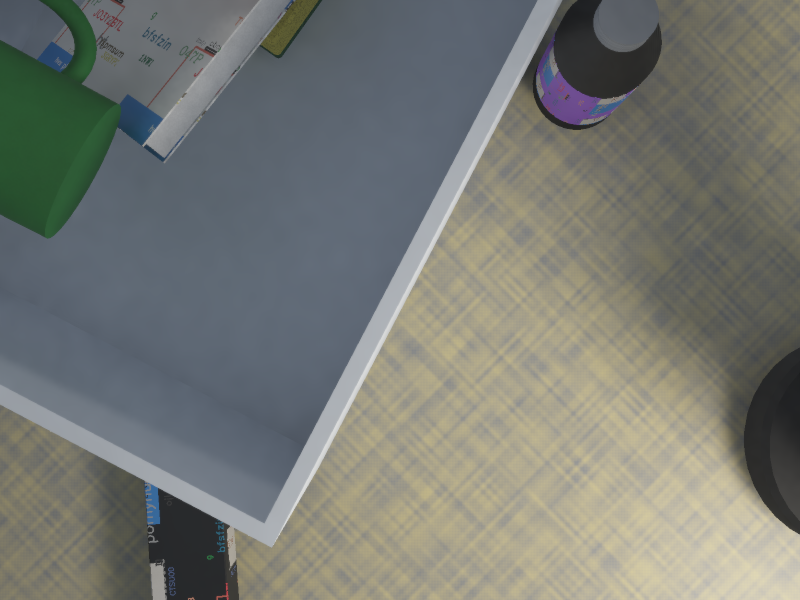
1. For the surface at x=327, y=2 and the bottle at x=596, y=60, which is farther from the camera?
The more distant is the surface at x=327, y=2.
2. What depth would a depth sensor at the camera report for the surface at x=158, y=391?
It's 52.8 cm away.
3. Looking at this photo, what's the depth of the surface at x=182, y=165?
Roughly 59.8 cm.
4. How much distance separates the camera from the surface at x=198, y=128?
59.9 cm from the camera.
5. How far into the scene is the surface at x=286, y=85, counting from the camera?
The depth is 60.0 cm.
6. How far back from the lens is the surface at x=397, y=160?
It's about 59.8 cm away.
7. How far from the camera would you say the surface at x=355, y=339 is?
Roughly 59.5 cm.
